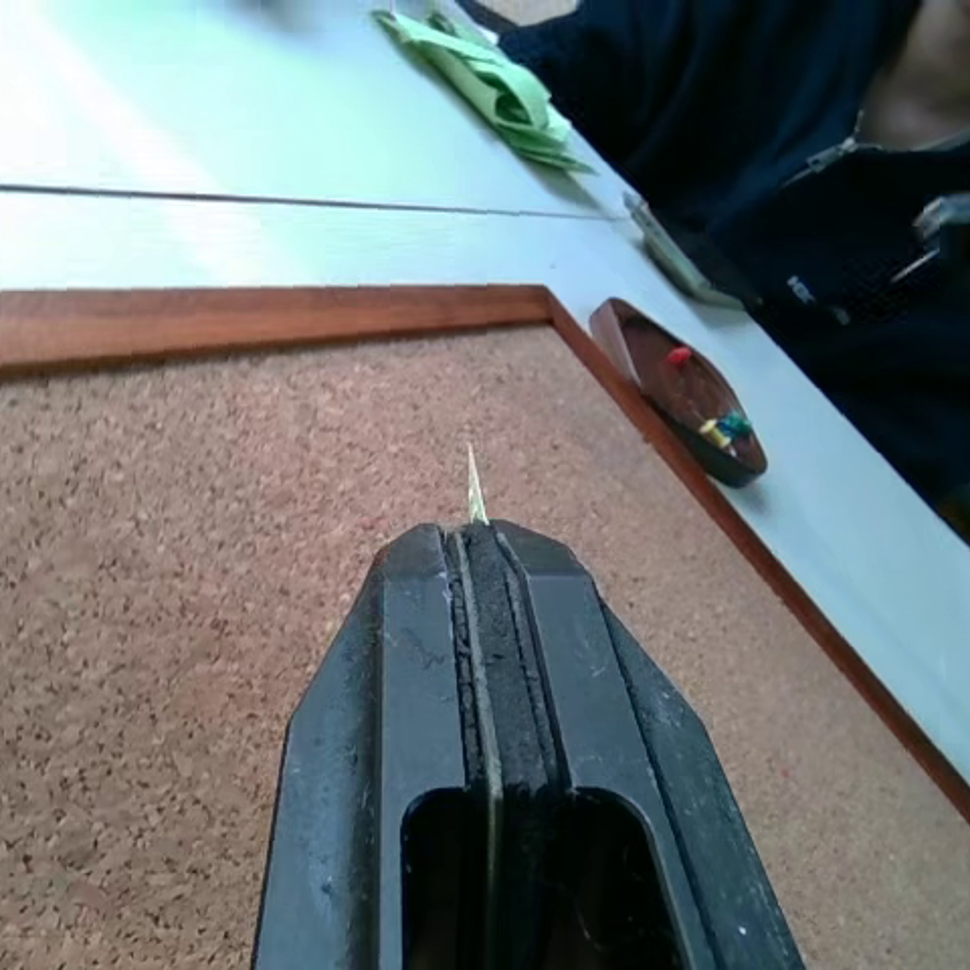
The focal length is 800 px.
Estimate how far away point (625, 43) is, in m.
0.67
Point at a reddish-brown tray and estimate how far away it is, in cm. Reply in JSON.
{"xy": [684, 386], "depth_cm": 36.4}
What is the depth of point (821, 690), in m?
0.26
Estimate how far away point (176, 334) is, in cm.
17.5
